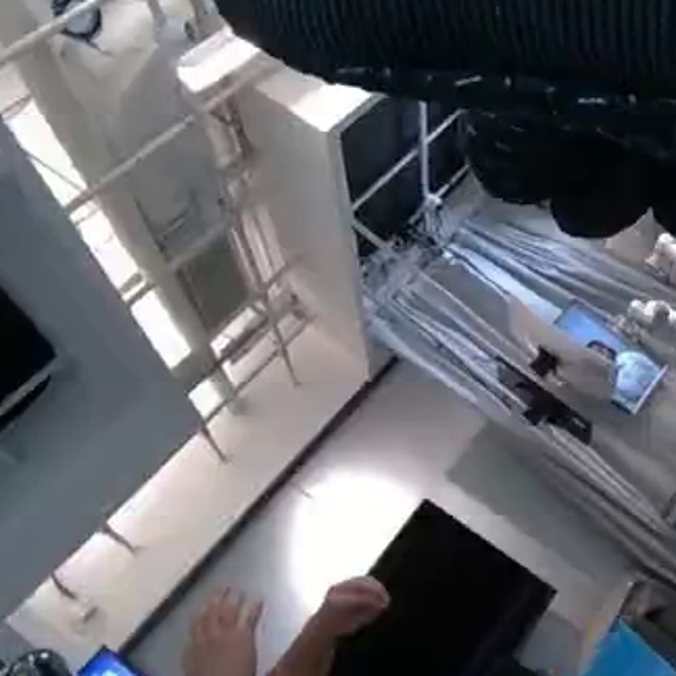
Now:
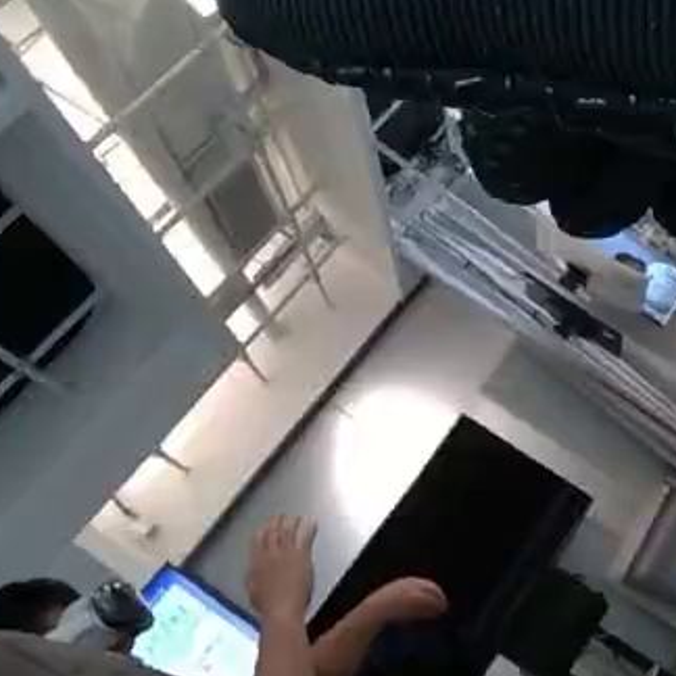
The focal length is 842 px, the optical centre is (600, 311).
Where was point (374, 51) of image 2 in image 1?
on the gripper
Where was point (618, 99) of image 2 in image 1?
on the gripper
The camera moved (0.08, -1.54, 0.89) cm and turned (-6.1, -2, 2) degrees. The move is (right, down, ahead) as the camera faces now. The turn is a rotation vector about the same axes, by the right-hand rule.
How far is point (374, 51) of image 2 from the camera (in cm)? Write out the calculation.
Match in image 1: it moves with the camera, so can't triangulate
Estimated depth ≈ 8.3 cm
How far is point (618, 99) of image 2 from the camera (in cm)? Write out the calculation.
Match in image 1: it moves with the camera, so can't triangulate
Estimated depth ≈ 7.7 cm
